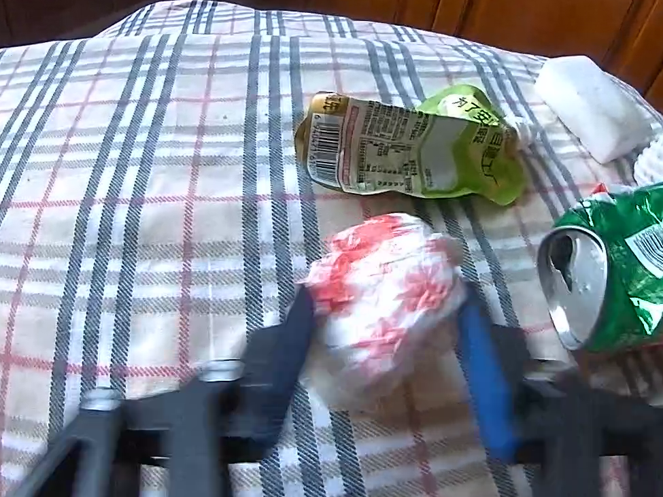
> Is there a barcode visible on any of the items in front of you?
Yes, a barcode is visible.
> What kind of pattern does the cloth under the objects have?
The cloth has a plaid pattern of crossing stripes.
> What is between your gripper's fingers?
A crumpled white and red item
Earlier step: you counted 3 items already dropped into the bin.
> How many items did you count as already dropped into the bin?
3 items
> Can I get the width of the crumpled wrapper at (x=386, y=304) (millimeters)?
37 mm
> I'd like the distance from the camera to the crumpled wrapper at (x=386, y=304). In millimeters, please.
104 mm
